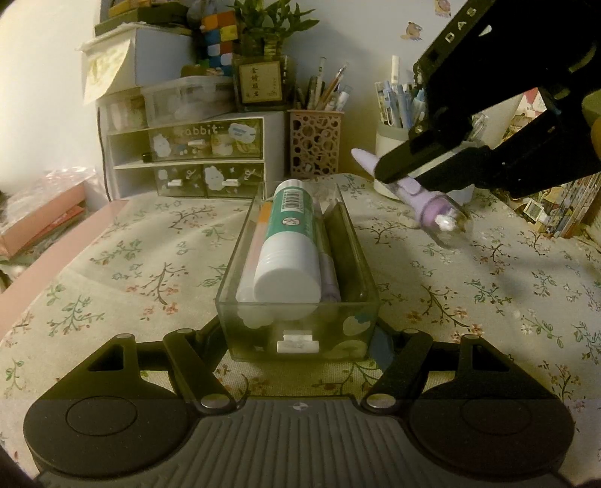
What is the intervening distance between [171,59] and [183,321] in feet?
0.97

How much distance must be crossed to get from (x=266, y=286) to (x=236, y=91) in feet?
1.05

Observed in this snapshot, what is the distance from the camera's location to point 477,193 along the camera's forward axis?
335 millimetres

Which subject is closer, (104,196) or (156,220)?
(156,220)

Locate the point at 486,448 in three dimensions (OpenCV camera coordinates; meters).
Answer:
(0.039, 0.040, 0.037)

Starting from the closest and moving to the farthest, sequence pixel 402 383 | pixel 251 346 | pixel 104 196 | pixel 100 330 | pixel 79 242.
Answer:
1. pixel 402 383
2. pixel 251 346
3. pixel 100 330
4. pixel 79 242
5. pixel 104 196

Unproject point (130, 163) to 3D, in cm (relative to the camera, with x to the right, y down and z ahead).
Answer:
(-22.3, -11.8, 30.9)

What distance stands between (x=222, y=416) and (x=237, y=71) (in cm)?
37.8

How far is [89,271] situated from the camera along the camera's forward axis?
19.3 cm

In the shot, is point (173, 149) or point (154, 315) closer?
point (154, 315)

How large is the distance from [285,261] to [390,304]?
97 mm

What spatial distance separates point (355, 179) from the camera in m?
0.34

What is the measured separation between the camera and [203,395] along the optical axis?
62 mm

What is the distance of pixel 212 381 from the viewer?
0.07 m

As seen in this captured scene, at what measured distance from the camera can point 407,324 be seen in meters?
0.16

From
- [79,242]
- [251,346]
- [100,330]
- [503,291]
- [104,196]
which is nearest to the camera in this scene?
[251,346]

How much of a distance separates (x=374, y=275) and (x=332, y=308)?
102 mm

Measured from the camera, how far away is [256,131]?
267 millimetres

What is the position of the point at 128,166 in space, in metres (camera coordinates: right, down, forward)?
(-0.225, -0.114, 0.306)

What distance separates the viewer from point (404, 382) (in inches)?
2.61

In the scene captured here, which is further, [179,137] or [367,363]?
[179,137]

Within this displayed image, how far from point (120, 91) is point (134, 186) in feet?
0.47

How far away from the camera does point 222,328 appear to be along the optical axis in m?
0.12
